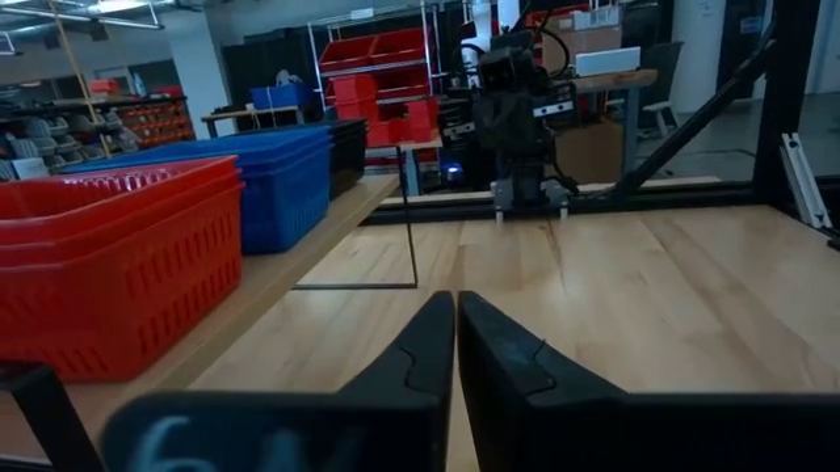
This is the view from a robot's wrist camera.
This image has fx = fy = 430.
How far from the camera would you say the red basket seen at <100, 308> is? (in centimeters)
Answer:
That's 15.7cm.
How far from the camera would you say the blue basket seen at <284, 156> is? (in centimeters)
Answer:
That's 27.9cm.
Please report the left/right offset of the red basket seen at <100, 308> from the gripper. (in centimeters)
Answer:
13.1cm left to line up with the red basket seen at <100, 308>.
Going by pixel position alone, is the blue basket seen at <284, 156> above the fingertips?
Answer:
Yes.
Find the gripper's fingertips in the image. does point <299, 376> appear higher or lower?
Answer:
Point <299, 376> is lower in the image.
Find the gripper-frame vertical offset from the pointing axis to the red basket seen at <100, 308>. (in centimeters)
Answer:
In the gripper frame, the vertical correction needed to align with the red basket seen at <100, 308> is 2.2cm down.
